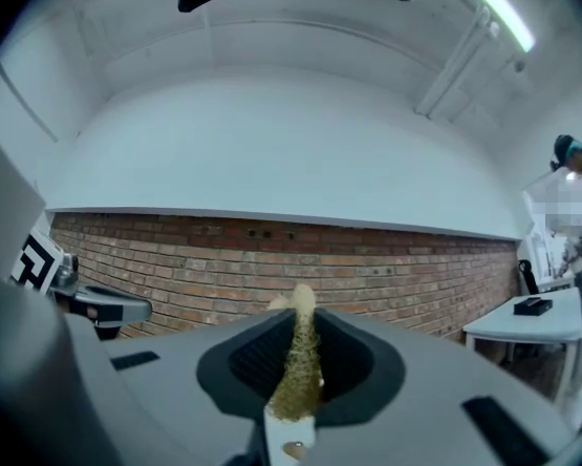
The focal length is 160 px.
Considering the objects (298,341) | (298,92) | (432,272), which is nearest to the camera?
(298,341)

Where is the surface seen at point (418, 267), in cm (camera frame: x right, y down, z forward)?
(75.7, 21.1, 76.5)

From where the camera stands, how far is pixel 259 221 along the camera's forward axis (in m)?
0.789

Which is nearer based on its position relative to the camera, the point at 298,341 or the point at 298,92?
the point at 298,341

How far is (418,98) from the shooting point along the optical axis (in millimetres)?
1124

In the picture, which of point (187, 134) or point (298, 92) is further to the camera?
point (298, 92)

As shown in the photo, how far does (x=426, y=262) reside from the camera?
2.544ft

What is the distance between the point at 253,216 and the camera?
0.694m

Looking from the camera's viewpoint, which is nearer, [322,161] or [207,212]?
[207,212]

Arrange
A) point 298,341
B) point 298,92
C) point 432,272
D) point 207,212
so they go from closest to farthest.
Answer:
point 298,341 < point 207,212 < point 432,272 < point 298,92

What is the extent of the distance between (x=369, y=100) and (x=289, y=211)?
1.349 m

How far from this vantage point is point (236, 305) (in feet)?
2.171

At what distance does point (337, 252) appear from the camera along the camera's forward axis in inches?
30.20

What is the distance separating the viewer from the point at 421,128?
1.019 metres

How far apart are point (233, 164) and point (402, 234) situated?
1017mm

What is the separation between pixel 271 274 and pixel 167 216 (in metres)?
0.650

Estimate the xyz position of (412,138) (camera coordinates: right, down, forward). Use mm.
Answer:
(969, -773, 946)

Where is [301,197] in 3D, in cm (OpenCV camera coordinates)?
(4.5, -15.6, 69.1)

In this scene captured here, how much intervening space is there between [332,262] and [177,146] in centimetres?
106.4

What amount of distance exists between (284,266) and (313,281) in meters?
0.151

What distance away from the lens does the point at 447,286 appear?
732 mm

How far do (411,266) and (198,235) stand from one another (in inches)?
46.19

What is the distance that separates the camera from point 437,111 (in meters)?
1.040
